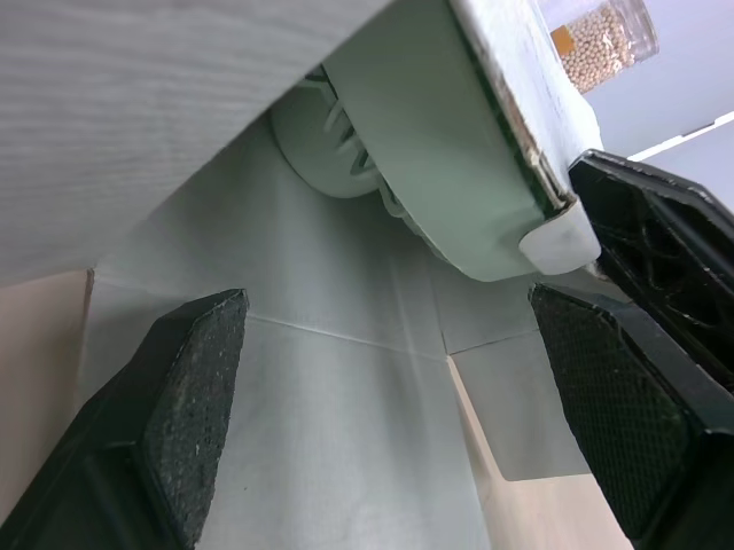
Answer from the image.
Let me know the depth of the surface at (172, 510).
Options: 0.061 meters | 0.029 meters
0.061 meters
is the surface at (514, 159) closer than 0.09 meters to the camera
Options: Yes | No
Yes
